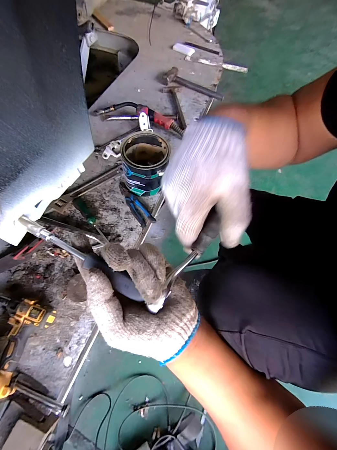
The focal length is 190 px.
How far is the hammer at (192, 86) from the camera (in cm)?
98.4
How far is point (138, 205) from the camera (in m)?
0.682
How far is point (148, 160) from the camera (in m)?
0.607
